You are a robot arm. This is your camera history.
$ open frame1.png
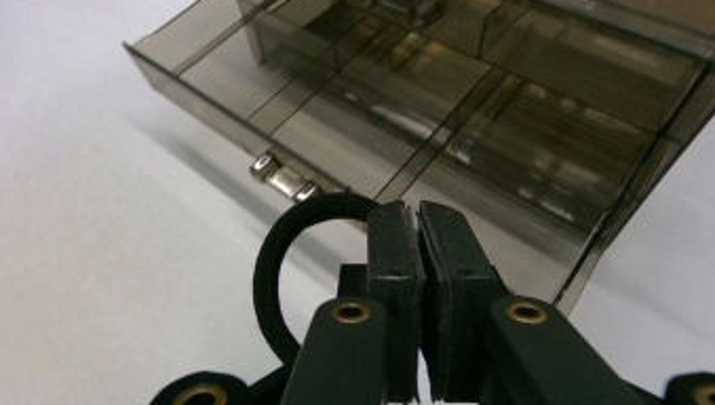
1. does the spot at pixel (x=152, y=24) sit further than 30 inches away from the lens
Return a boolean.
false
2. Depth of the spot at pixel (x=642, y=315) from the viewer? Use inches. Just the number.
7.5
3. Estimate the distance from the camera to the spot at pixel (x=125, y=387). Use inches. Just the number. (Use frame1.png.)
7.5
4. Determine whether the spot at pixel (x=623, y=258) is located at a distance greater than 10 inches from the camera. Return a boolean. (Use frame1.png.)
false
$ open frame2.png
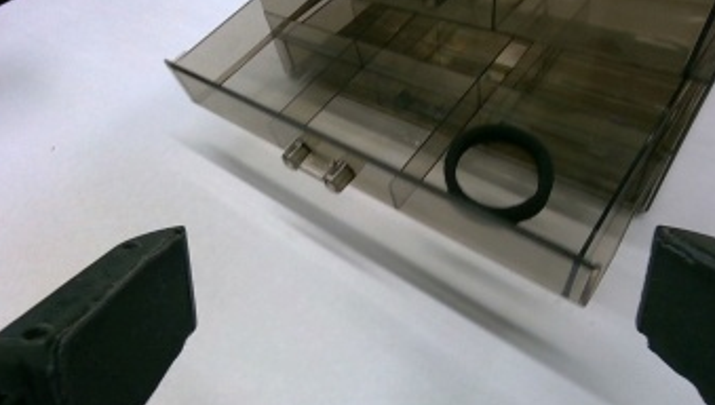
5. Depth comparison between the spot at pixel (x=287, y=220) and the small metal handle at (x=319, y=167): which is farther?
spot at pixel (x=287, y=220)
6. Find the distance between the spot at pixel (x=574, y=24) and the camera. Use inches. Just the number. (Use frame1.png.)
5.8
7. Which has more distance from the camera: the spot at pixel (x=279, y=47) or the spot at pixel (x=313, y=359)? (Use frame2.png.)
spot at pixel (x=279, y=47)
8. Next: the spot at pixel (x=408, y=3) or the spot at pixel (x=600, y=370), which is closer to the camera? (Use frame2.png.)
spot at pixel (x=600, y=370)
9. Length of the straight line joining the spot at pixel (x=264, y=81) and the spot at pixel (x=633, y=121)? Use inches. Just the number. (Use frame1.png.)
8.3
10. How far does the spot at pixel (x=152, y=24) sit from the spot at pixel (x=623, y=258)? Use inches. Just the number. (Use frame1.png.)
13.4
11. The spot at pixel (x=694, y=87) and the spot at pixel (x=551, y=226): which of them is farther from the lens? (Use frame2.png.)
spot at pixel (x=551, y=226)
